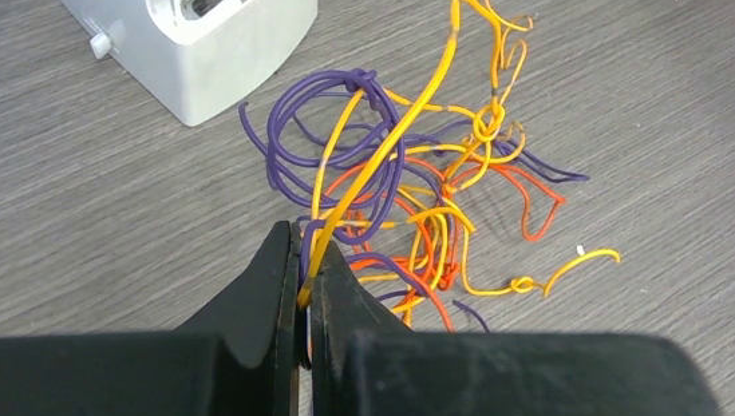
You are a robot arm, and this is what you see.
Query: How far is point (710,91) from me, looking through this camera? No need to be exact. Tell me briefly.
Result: 0.34 m or so.
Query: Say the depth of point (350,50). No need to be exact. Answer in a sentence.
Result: I'd say 0.30 m.
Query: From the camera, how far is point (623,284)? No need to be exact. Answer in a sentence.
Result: That's 0.30 m.
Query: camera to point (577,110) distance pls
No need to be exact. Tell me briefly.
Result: About 0.32 m from the camera.
